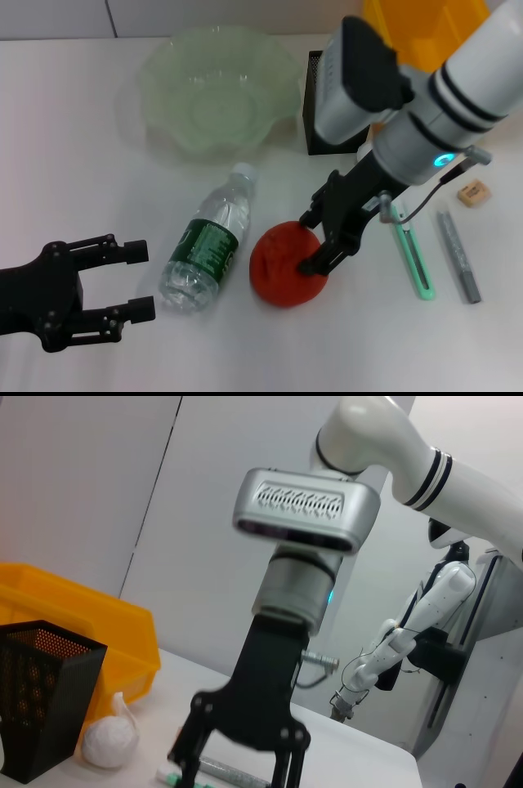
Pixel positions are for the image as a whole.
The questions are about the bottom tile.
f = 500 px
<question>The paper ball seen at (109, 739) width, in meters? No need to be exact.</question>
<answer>Roughly 0.04 m.</answer>
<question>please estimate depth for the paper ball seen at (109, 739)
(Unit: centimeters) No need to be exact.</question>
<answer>Roughly 46 cm.</answer>
